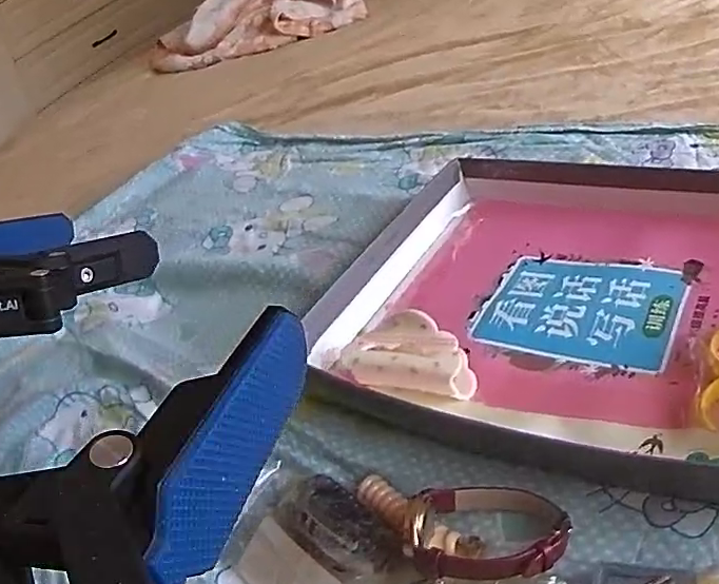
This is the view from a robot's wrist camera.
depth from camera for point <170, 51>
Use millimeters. 1260 millimeters
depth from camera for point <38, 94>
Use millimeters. 2093 millimeters
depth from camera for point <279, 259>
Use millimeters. 515 millimeters
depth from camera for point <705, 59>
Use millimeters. 564 millimeters
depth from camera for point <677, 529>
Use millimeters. 259 millimeters
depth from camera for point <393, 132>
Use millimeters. 653 millimeters
